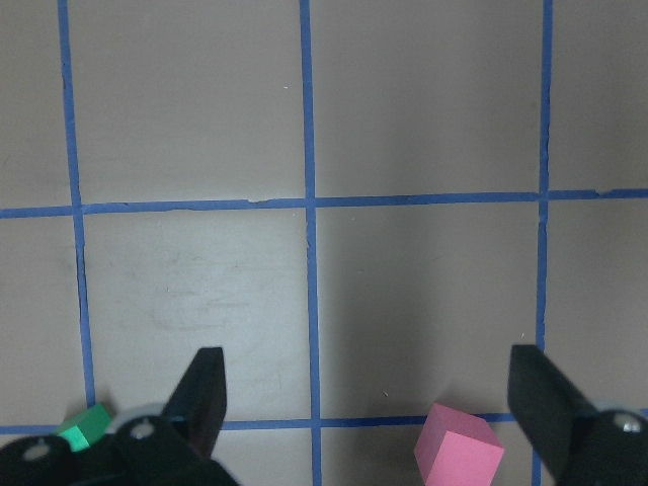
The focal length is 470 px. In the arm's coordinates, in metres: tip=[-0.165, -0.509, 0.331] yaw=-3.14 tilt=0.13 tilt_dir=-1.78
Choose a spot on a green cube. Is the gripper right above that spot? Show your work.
Green cube: at (82, 429)
Where the gripper would land: (342, 254)
Offset right in the picture ≈ -0.254 m
Offset up in the picture ≈ -0.163 m
Picture right, in the arm's axes = (cos(yaw), sin(yaw)) = (cos(-3.14), sin(-3.14)) = (-1.000, -0.002)
Picture up, in the arm's axes = (-sin(yaw), cos(yaw)) = (0.002, -1.000)
Move = offset right × picture right + offset up × picture up = -0.254 × (-1.000, -0.002) + (-0.163) × (0.002, -1.000) = (0.254, 0.164) m
Goal = tip + move = (-0.165, -0.509) + (0.254, 0.164) = (0.089, -0.345) m
Length of the move = √(0.254² + 0.164²) = 0.302 m
Lined up (within 0.02 m)? 0.302 ≥ 0.02, so no
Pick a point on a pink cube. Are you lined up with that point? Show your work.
Pink cube: at (458, 451)
Where the gripper would land: (342, 254)
Offset right in the picture ≈ 0.106 m
Offset up in the picture ≈ -0.182 m
Picture right, in the arm's axes = (cos(yaw), sin(yaw)) = (cos(-3.14), sin(-3.14)) = (-1.000, -0.002)
Picture up, in the arm's axes = (-sin(yaw), cos(yaw)) = (0.002, -1.000)
Move = offset right × picture right + offset up × picture up = 0.106 × (-1.000, -0.002) + (-0.182) × (0.002, -1.000) = (-0.106, 0.182) m
Goal = tip + move = (-0.165, -0.509) + (-0.106, 0.182) = (-0.271, -0.327) m
Length of the move = √((-0.106)² + 0.182²) = 0.211 m
Lined up (within 0.02 m)? 0.211 ≥ 0.02, so no
